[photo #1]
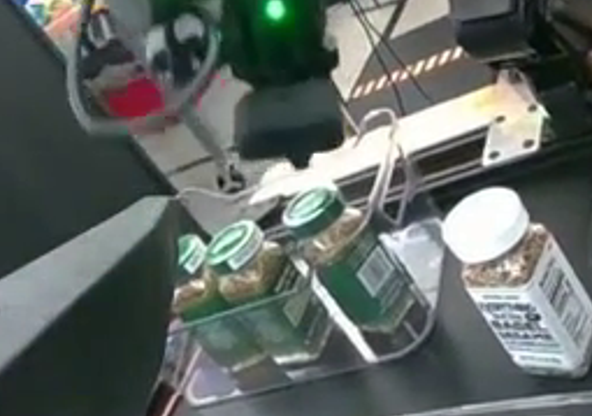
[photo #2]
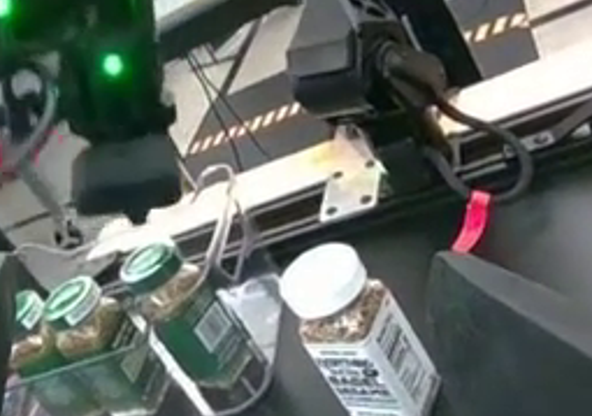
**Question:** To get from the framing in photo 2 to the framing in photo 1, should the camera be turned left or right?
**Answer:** Left

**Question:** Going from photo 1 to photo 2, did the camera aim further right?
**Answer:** Yes

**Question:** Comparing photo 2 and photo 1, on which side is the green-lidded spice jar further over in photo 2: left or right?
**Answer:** Left

